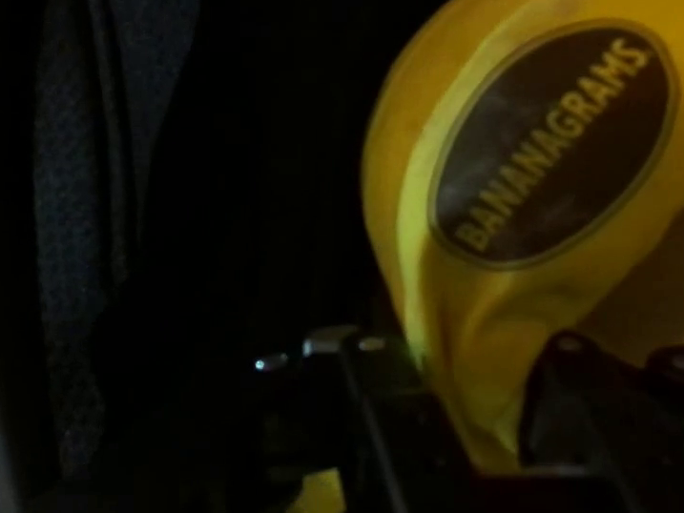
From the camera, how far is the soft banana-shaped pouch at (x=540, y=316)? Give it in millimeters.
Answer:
About 137 millimeters.
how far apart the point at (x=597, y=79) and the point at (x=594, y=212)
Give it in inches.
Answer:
Straight line: 1.0 inches.
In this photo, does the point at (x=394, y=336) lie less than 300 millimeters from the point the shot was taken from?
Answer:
yes
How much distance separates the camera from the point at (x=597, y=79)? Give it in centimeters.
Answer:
Maybe 13.1 centimeters.
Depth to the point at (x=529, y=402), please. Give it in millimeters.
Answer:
132 millimeters from the camera.
